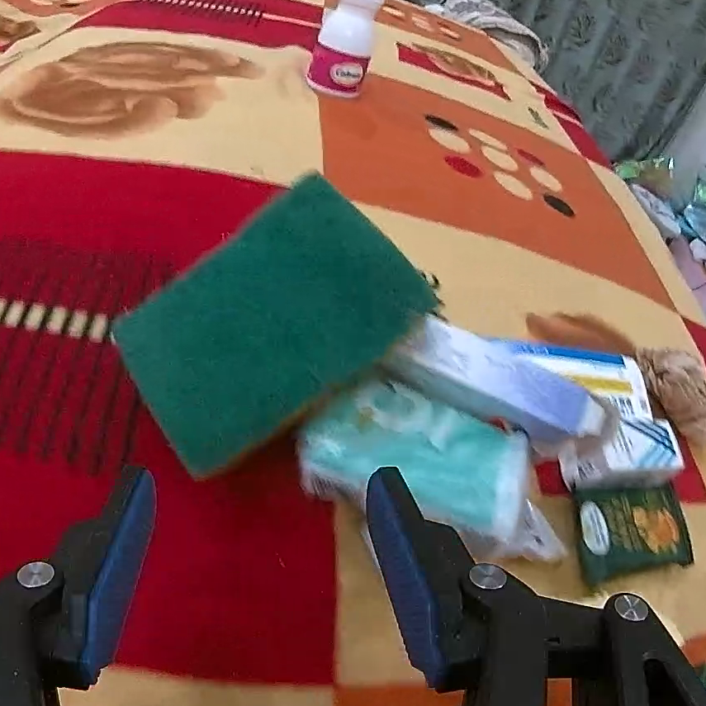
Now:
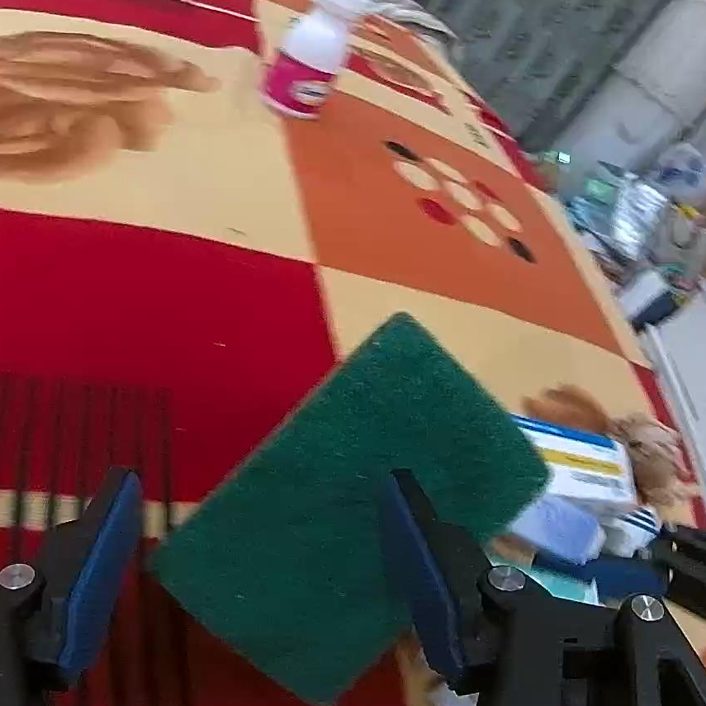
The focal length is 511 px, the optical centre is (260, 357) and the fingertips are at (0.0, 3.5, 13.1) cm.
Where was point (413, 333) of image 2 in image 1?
[317, 183]
